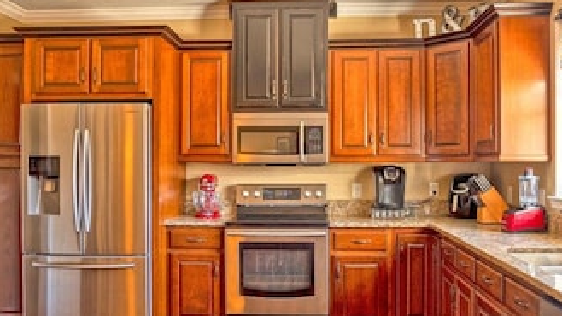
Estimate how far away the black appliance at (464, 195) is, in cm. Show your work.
Edge pixels: (463, 173), (462, 218)
Real size ≈ 34.7 cm
Apparent size = sqrt((463 - 462)^2 + (218 - 173)^2) = 45 px
Focal length ≈ 480 px
Distance = focal length * real size / apparent size = 480 * 34.7 / 45 = 370.1 cm
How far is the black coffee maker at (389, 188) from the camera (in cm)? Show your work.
Edge pixels: (389, 165), (389, 211)
Real size ≈ 36.8 cm
Apparent size = 211 - 165 = 46 px
Distance = focal length * real size / apparent size = 480 * 36.8 / 46 = 384.0 cm
